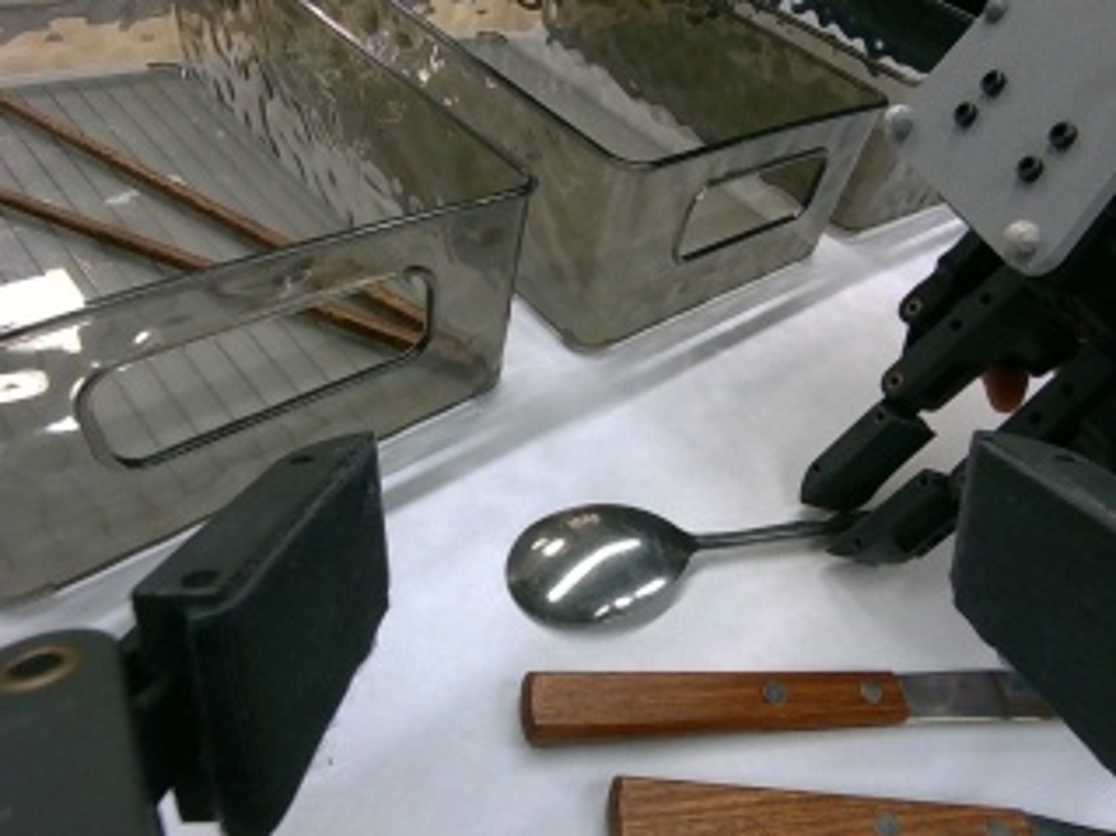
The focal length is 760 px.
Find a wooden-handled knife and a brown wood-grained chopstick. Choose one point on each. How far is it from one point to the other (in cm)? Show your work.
Wooden-handled knife: pixel (578, 708), depth ≈ 17.5 cm
Brown wood-grained chopstick: pixel (386, 334), depth ≈ 25.0 cm
Offset across the image ≈ 11.6 cm
Depth offset = 25.0 − 17.5 = 7.5 cm
Total distance = √(offset across the image² + depth offset²) = √(11.6² + 7.5²) = 13.8 cm
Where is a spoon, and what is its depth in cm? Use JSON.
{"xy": [599, 557], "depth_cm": 21.2}
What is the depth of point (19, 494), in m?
0.154
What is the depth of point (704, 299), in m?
0.308
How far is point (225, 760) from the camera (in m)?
0.064
